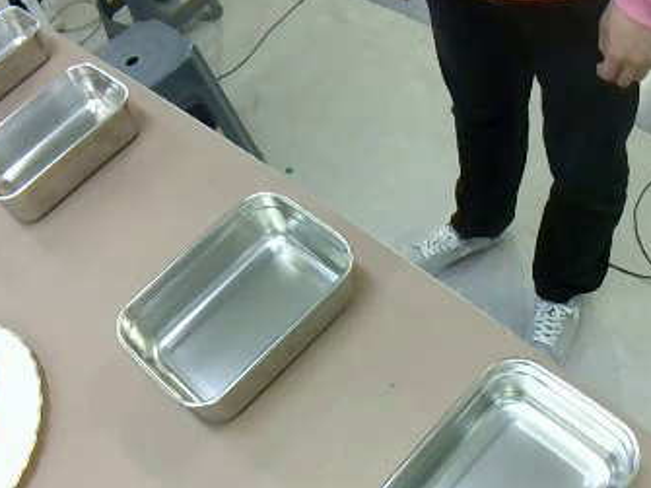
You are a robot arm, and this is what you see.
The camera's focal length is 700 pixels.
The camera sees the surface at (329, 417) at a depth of 54 cm.
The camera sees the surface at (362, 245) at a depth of 63 cm.
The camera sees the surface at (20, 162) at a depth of 79 cm.
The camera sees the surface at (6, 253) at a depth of 71 cm.
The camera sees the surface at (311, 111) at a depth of 209 cm.
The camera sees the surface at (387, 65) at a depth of 215 cm.
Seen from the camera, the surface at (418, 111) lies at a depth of 201 cm.
